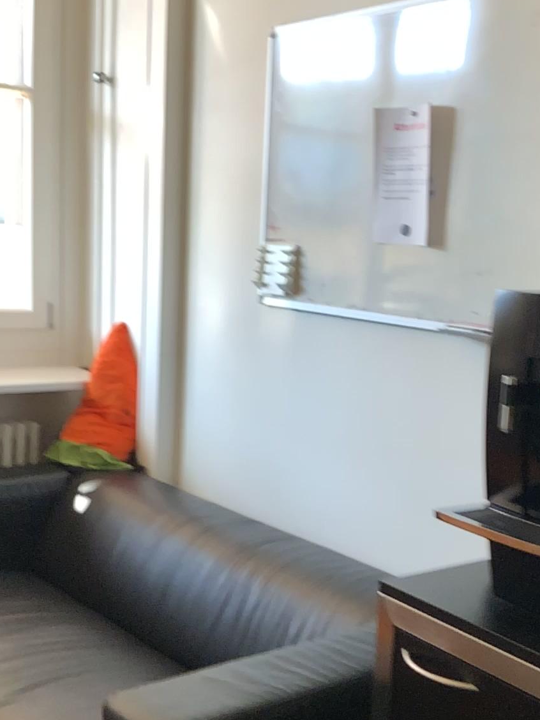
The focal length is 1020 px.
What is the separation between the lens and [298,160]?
2.62 meters

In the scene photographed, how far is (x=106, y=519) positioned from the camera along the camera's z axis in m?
2.89

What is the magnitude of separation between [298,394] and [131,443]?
0.83 meters

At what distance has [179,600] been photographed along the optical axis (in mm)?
2525

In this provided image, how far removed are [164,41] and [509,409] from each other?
203 centimetres

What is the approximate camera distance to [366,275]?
240cm

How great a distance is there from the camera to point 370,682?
62.6 inches

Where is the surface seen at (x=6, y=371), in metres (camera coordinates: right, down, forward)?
(-0.89, 0.04, 3.52)

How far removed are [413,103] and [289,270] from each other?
593mm

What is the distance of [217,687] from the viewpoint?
1.72 meters

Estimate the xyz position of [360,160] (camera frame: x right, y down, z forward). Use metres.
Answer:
(0.21, -0.47, 2.41)

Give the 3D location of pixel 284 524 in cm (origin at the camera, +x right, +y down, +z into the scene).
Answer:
(4, 44, 274)

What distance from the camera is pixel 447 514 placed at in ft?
5.04

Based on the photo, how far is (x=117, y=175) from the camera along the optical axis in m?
3.49

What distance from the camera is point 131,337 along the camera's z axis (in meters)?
3.33
